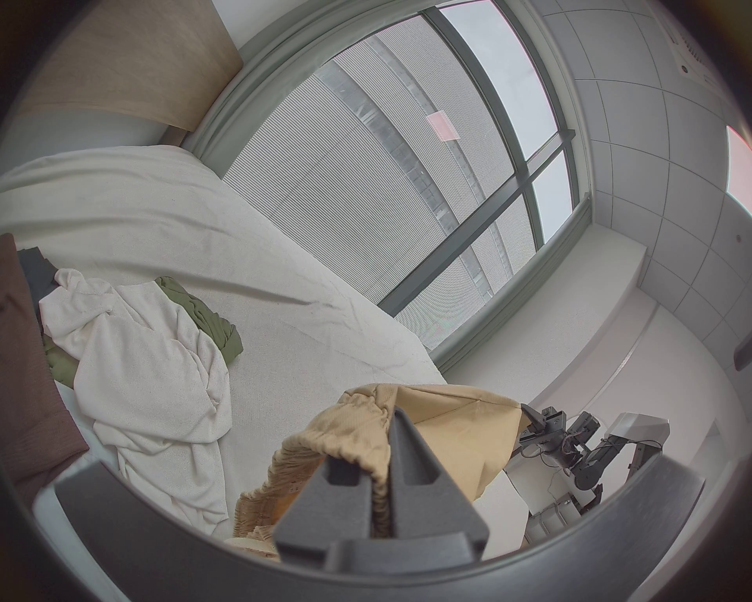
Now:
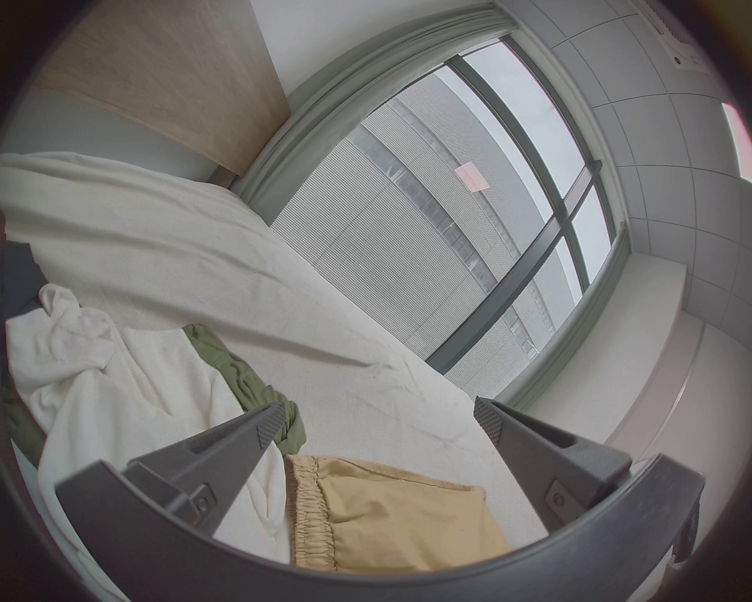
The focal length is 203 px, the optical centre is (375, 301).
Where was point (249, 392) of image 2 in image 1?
[202, 317]
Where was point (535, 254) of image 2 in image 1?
[491, 207]
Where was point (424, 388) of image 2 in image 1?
[368, 324]
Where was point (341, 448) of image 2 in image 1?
[272, 361]
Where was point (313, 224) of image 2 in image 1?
[268, 171]
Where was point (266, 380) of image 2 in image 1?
[214, 310]
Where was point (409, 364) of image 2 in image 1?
[355, 305]
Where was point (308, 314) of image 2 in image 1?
[255, 260]
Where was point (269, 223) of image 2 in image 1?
[222, 176]
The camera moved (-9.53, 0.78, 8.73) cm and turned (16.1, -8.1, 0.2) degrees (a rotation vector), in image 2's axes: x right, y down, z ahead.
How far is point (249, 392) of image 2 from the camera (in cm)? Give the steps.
Match in image 1: (202, 317)
Lens distortion: too large to triangulate
Depth by eye: about 16.1 cm
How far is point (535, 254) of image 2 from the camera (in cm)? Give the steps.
Match in image 1: (491, 207)
Lens distortion: too large to triangulate
Depth by eye: about 121.8 cm
